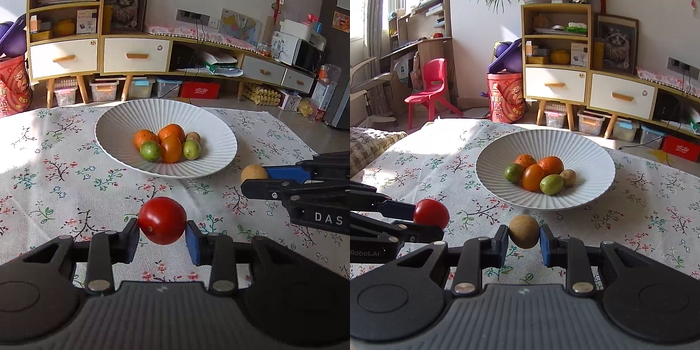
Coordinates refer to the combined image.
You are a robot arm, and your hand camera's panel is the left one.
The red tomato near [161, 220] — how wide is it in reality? 3.4 centimetres
